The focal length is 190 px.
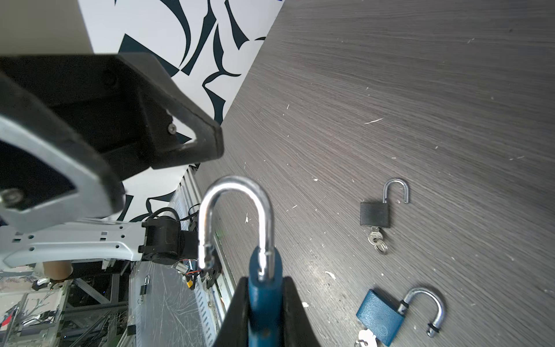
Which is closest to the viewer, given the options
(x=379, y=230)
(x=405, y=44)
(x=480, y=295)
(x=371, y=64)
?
(x=480, y=295)

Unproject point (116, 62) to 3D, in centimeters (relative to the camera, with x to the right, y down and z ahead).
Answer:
(-8.4, -6.0, 11.0)

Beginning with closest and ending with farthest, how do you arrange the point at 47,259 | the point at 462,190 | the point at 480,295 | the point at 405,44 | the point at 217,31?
the point at 480,295
the point at 462,190
the point at 405,44
the point at 47,259
the point at 217,31

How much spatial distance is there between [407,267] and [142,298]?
2.688 feet

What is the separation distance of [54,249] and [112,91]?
38.9cm

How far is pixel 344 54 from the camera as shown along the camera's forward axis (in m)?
0.35

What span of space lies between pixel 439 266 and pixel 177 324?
56.4 centimetres

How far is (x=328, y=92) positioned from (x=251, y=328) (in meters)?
0.37

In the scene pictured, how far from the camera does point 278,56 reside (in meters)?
0.49

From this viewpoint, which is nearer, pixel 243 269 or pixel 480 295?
pixel 480 295

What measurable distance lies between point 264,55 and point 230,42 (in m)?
0.12

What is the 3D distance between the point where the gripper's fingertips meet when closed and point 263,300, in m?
0.03

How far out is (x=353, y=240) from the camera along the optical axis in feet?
0.86

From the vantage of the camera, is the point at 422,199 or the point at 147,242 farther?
the point at 147,242

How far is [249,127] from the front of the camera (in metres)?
0.51

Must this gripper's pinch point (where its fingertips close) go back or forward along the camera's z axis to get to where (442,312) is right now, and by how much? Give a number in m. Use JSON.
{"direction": "forward", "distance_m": 0.091}

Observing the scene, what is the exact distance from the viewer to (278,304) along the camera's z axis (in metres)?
0.07

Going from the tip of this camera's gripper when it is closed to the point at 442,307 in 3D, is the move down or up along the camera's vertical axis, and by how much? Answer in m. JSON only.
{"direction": "down", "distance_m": 0.069}

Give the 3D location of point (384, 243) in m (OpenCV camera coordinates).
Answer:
(0.140, 0.075, 0.228)

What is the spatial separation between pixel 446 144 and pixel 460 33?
0.13m

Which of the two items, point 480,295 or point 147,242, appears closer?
point 480,295

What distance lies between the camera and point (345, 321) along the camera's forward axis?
0.24 meters

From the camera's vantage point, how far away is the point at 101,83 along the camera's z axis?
0.359 feet

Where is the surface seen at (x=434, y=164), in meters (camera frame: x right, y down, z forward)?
(0.193, -0.012, 0.221)

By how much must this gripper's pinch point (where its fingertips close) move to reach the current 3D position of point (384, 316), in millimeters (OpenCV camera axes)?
(130, 91, 113)

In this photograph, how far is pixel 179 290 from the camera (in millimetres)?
528

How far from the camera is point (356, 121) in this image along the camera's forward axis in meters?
0.30
